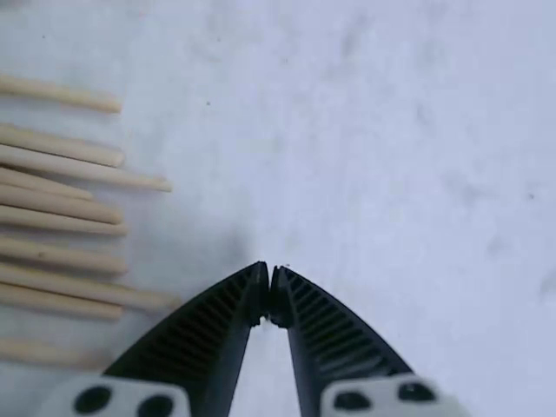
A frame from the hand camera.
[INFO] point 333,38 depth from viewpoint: 15.8 cm
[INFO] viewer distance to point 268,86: 14.9 cm
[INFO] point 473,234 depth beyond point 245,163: 2.9 cm
